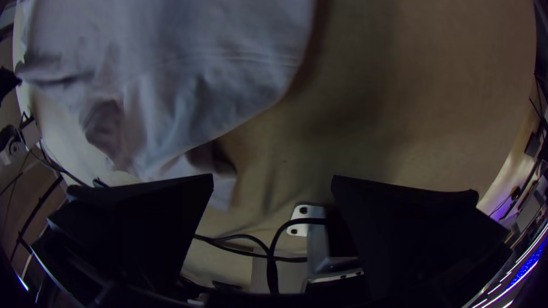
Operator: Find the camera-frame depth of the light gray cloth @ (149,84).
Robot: approximately 119 mm
